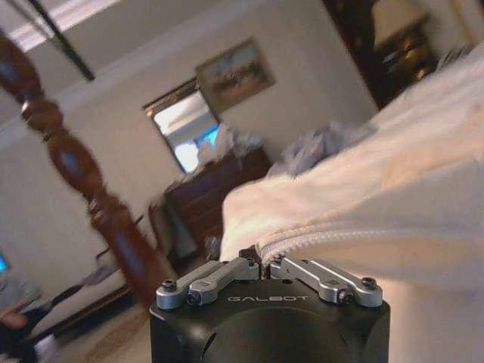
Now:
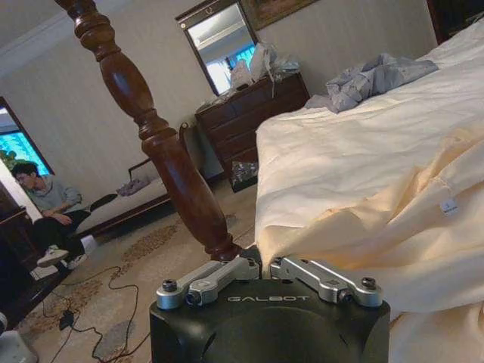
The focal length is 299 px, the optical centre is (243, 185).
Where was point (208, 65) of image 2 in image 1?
[176, 147]
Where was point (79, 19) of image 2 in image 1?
[26, 103]
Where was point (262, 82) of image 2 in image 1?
[227, 158]
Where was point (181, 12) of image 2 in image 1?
[148, 102]
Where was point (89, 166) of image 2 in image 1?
[52, 257]
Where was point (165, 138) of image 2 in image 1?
[115, 212]
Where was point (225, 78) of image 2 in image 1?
[192, 156]
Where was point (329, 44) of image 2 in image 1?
[286, 120]
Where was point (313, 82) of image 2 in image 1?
[275, 155]
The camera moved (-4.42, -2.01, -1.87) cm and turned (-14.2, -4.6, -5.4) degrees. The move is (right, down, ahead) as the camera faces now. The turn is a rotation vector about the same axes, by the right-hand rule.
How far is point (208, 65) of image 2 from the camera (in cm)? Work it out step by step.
In image 1: (176, 147)
Lens distortion: small
Corrected for the turn = (176, 147) rotated by (14.2, 4.6, 5.4) degrees = (205, 63)
Disparity in x = 205 - 208 = -3 px, too small to triangulate
Estimated depth: about 344.6 cm
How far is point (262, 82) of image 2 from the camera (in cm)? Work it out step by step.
In image 1: (227, 158)
Lens distortion: small
Corrected for the turn = (227, 158) rotated by (14.2, 4.6, 5.4) degrees = (257, 80)
Disparity in x = 257 - 262 = -5 px, too small to triangulate
Estimated depth: about 305.1 cm
